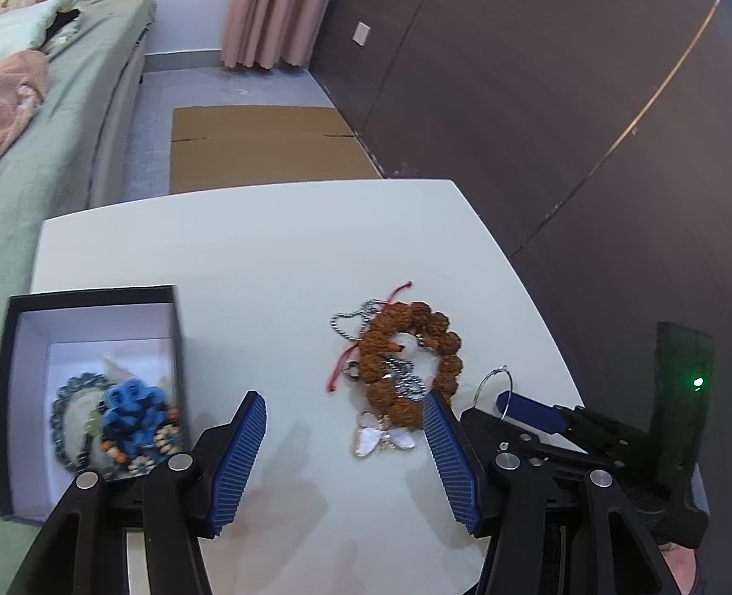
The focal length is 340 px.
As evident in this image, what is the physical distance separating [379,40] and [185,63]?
0.948 m

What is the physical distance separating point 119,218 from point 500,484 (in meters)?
0.295

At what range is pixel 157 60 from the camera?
1.063m

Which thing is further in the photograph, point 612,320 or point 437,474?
point 612,320

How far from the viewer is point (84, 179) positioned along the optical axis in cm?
32.2

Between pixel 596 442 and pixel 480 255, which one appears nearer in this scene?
pixel 596 442

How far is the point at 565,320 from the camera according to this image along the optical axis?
63.3 cm

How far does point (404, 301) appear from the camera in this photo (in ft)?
0.895

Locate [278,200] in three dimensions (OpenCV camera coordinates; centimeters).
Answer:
(-7.6, -8.6, 28.3)

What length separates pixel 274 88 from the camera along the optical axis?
1.270 m

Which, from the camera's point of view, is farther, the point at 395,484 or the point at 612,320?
the point at 612,320

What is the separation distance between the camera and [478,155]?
76.3cm

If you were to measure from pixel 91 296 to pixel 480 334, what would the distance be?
0.288 metres

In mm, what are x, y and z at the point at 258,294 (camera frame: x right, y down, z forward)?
(-76, -3, 230)

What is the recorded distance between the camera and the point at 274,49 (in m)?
1.193

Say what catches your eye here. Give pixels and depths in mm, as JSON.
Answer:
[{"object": "black box", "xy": [91, 312], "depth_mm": 136}]

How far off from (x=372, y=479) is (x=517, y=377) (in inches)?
6.37

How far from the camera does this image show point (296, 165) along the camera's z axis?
1012mm
